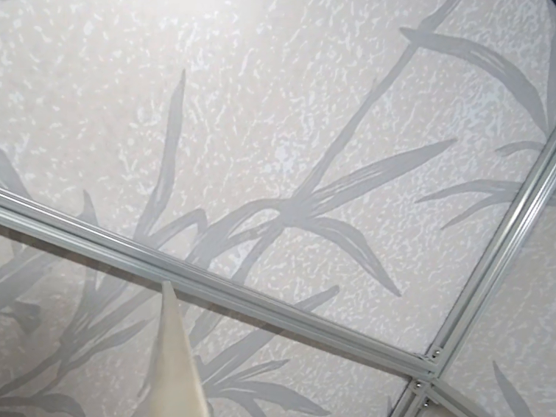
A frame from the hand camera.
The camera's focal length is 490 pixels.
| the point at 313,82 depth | 672 mm |
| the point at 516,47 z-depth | 847 mm |
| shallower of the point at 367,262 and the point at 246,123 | The point at 246,123 |
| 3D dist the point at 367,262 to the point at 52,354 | 494 mm |
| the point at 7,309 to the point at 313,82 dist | 462 mm |
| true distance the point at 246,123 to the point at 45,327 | 344 mm |
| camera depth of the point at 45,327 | 555 mm |
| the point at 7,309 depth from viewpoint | 524 mm |
